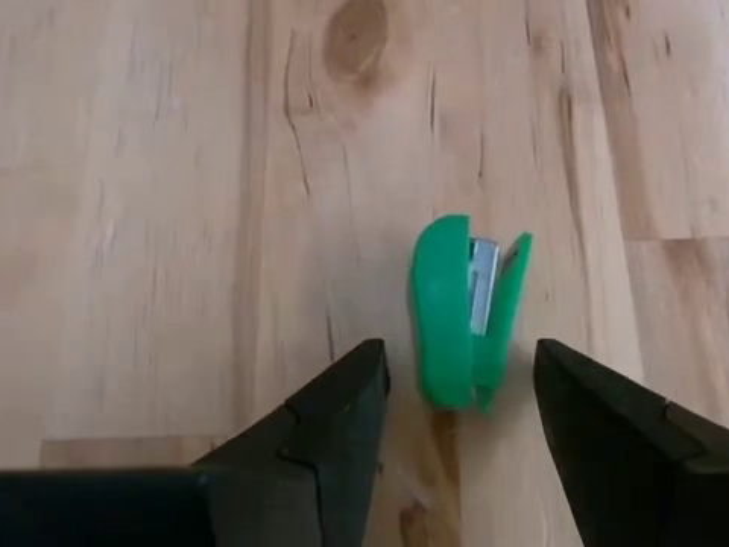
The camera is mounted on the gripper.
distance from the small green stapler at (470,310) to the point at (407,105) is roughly 6 centimeters
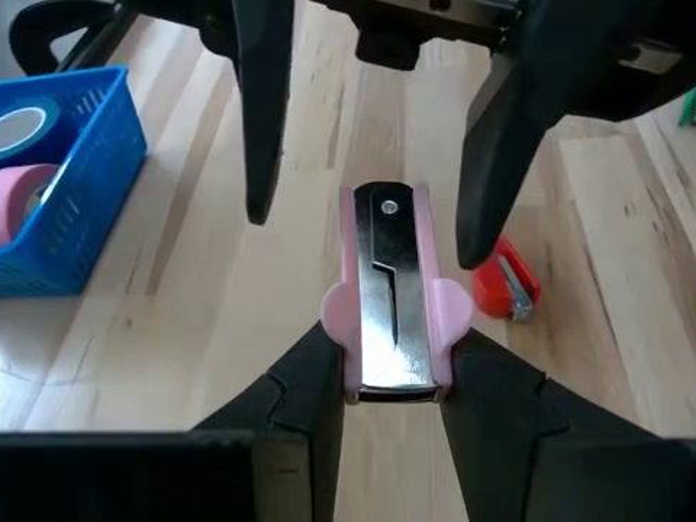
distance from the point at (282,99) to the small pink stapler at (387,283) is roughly 5 centimeters
